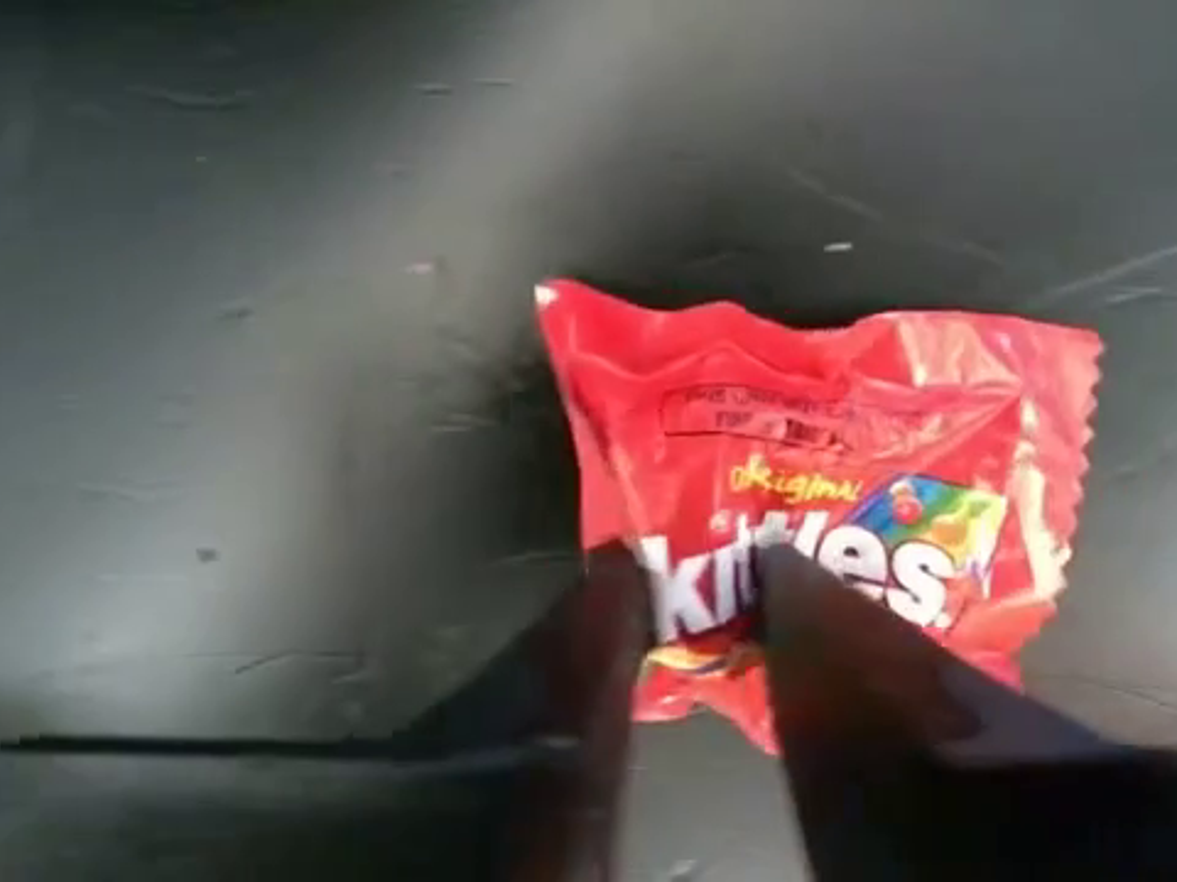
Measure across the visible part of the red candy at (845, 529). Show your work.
True span ≈ 6.1 cm
Endpoints: (582, 508), (1068, 548)
Span in the image = √((1068 - 582)² + (548 - 508)²) = 488 px
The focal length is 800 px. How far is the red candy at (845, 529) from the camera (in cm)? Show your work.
Depth = focal length × true span / span in the image = 800 × 6.1 / 488 = 10.0 cm
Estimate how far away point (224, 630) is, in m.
0.119
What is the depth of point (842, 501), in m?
0.096
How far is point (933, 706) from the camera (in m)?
0.062
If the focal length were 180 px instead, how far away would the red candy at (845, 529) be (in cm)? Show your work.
Depth = focal length × true span / span in the image = 180 × 6.1 / 488 = 2.2 cm
